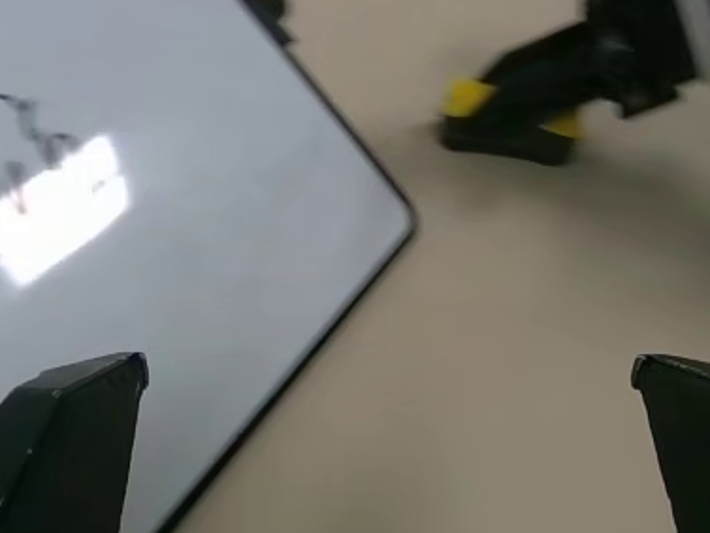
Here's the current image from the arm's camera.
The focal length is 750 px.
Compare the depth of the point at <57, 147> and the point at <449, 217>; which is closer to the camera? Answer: The point at <57, 147> sits closer.
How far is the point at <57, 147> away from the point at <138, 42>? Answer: They're about 2.2 inches apart.
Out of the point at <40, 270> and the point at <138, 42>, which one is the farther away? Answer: Farther: the point at <138, 42>
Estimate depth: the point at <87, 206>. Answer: Roughly 8.8 inches.
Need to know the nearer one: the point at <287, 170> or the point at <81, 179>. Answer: The point at <81, 179>.
